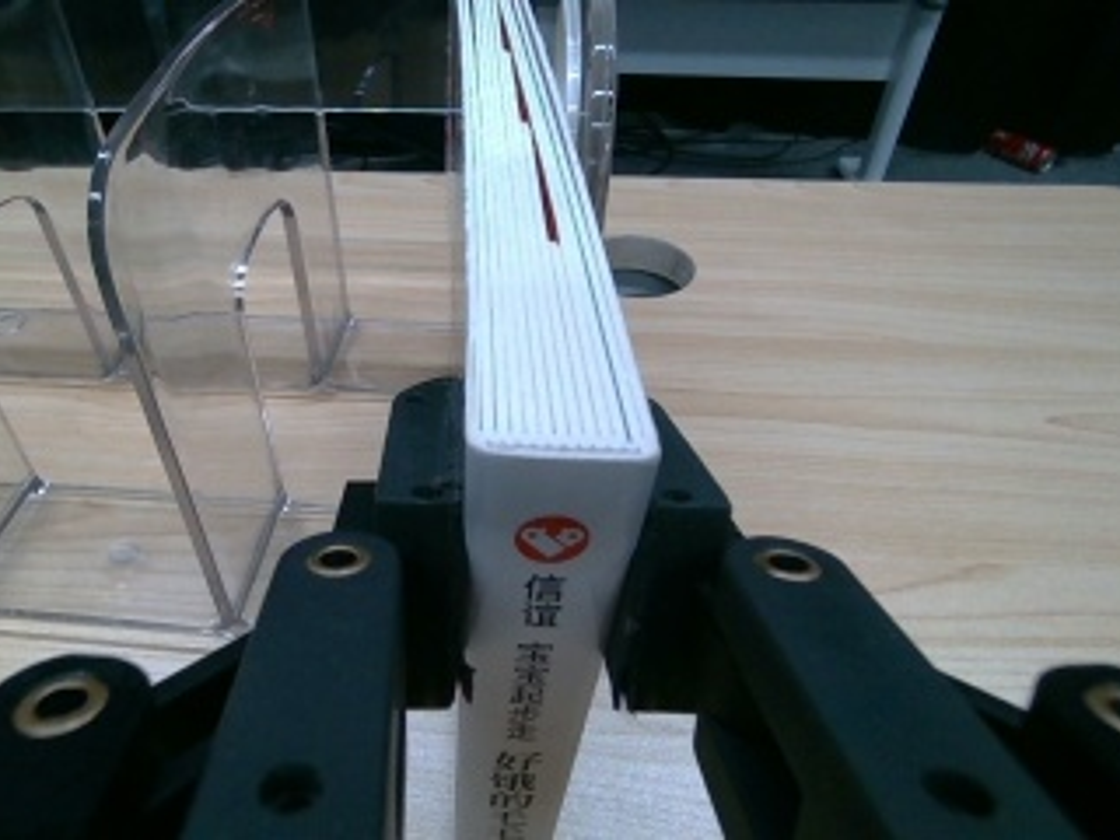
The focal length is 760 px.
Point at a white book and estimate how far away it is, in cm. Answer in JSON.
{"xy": [558, 428], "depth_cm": 6.8}
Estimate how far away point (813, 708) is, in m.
0.055
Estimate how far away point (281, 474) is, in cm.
24.3
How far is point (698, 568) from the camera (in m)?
0.075
